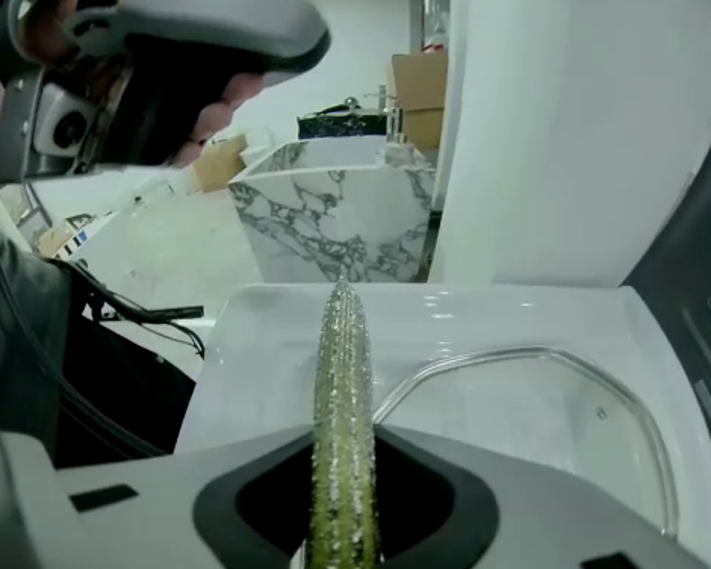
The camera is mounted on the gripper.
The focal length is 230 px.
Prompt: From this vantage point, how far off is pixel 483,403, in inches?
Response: Close to 5.6in.

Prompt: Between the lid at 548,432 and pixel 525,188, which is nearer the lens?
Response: Looks like the lid at 548,432.

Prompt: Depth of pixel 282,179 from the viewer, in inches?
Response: Roughly 18.8in.

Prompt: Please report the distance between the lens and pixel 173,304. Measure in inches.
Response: Close to 60.7in.

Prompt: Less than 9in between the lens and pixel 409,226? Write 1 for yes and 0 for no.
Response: 0

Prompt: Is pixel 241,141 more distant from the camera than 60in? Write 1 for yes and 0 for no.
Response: 1

